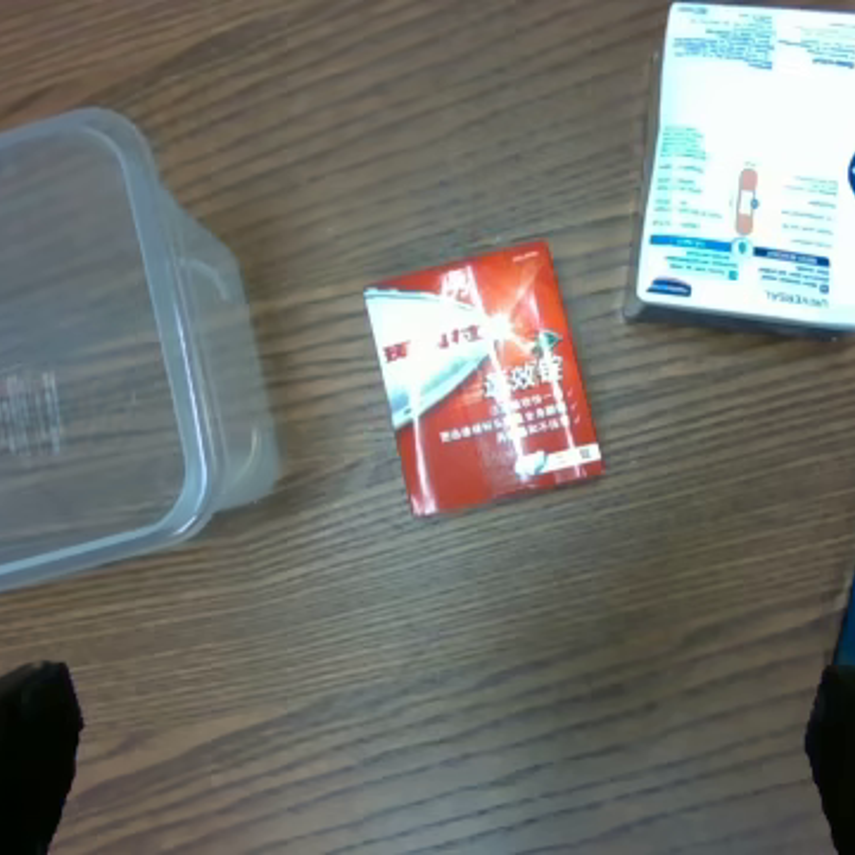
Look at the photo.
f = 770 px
(1) Would turning the camera right reduce the error in centring the white box at pixel (780, 74)?
Solution: yes
(2) Turned upside down by a half turn, would the image show the white box at pixel (780, 74) in its right half?
Solution: no
